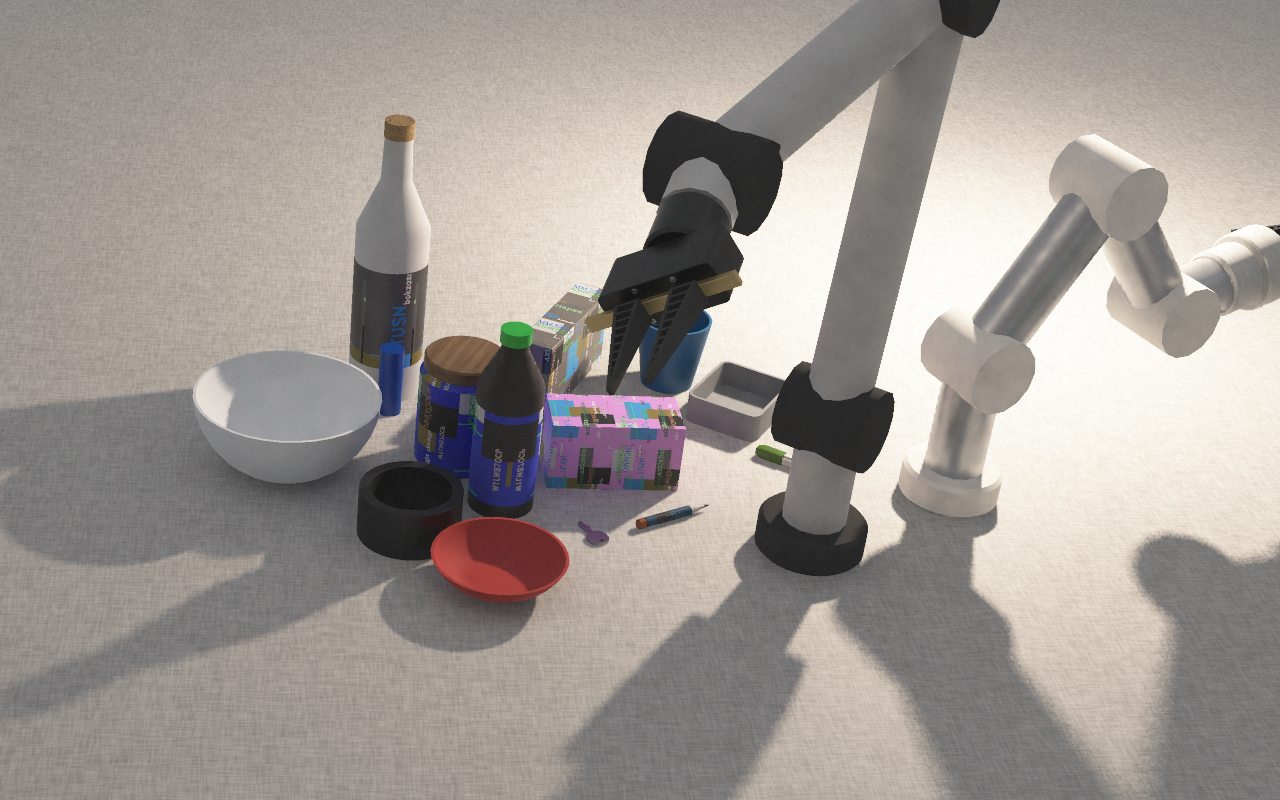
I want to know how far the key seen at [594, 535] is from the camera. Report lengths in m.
1.88
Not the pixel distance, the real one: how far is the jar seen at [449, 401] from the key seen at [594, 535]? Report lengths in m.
0.19
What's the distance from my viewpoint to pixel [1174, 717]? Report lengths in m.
1.74
